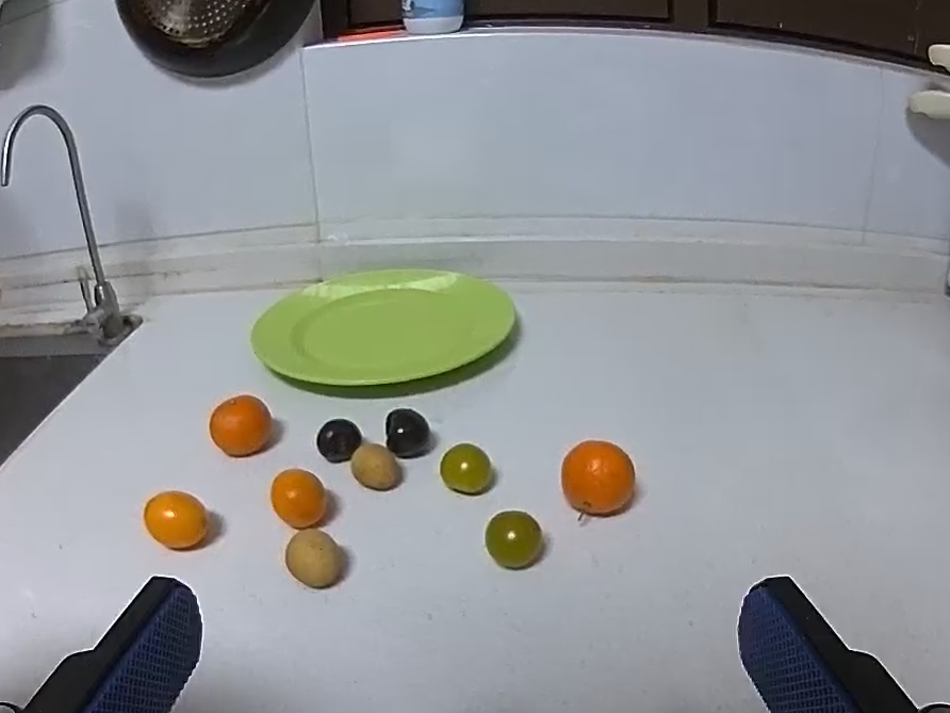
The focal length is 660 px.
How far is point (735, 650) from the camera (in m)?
0.260
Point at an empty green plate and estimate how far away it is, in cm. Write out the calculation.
Position in the image: (383, 327)
Endpoints: (251, 345), (517, 317)
Span in pixels = sqrt((517 - 251)**2 + (345 - 317)**2) = 267 px
Real span ~ 21.6 cm
Distance from the camera = focal length * real span / span in pixels = 660 * 21.6 / 267 = 53.4 cm
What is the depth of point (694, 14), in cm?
56.9
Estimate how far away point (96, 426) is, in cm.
44.1
